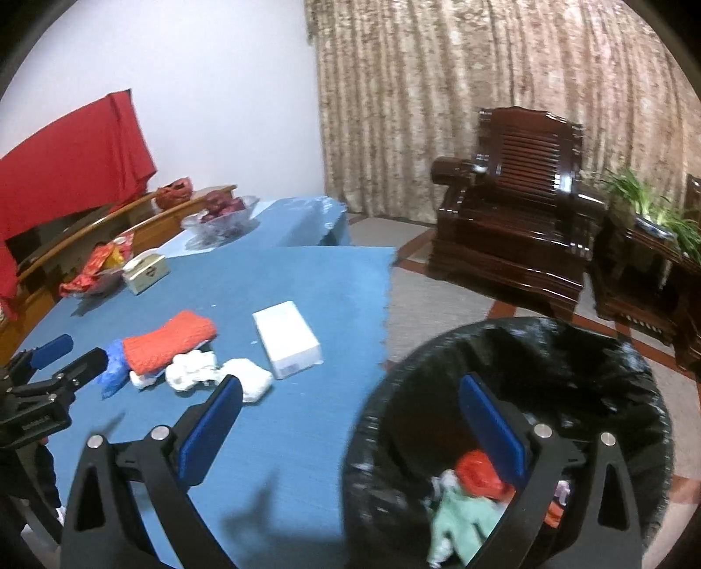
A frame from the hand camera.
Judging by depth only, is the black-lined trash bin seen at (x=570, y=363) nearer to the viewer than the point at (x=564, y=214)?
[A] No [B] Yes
B
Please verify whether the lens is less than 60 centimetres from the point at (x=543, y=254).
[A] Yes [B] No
B
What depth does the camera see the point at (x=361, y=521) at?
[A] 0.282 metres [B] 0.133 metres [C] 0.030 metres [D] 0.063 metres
B
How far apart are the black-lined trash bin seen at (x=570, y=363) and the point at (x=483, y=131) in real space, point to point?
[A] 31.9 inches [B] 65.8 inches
B
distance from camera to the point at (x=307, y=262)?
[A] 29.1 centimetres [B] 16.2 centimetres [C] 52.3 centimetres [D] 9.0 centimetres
C
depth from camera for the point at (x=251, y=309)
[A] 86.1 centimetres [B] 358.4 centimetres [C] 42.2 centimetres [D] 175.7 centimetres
C
